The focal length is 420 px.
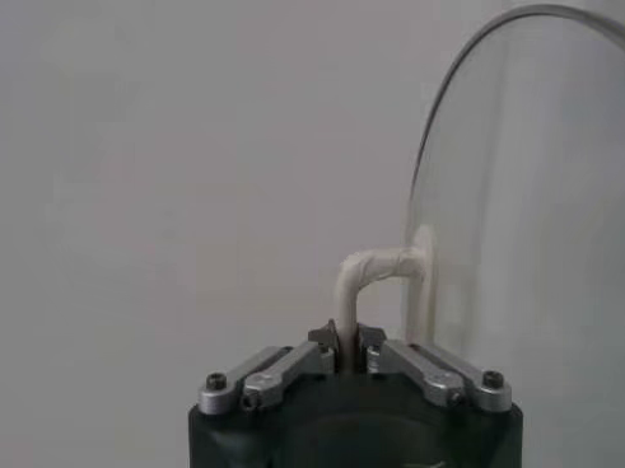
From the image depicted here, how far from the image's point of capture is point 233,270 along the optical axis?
551 millimetres

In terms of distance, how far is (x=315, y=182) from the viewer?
0.53 metres

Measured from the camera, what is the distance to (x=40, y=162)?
52.2 centimetres

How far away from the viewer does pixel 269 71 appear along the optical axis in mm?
509

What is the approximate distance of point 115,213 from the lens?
535 mm

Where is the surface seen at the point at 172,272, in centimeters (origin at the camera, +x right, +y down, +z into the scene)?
(-18.3, 5.1, 55.0)

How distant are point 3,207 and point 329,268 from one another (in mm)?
420

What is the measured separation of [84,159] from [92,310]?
0.20 meters

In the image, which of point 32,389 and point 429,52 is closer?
point 429,52

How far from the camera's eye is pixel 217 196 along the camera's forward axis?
534 millimetres

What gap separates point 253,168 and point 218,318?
20.5 cm

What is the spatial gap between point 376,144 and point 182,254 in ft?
0.94

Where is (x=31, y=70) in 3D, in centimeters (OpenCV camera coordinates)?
(-33.7, -19.6, 50.4)

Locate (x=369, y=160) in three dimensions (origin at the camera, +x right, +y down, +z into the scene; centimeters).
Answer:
(7.3, -9.2, 52.9)

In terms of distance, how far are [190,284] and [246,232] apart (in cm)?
10.2

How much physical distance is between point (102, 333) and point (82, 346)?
0.03m

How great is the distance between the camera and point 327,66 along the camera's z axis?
50.9cm

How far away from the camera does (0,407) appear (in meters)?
0.57

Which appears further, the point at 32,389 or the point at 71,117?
the point at 32,389

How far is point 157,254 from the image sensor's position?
0.55 metres

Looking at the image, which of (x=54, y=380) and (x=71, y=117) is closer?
(x=71, y=117)
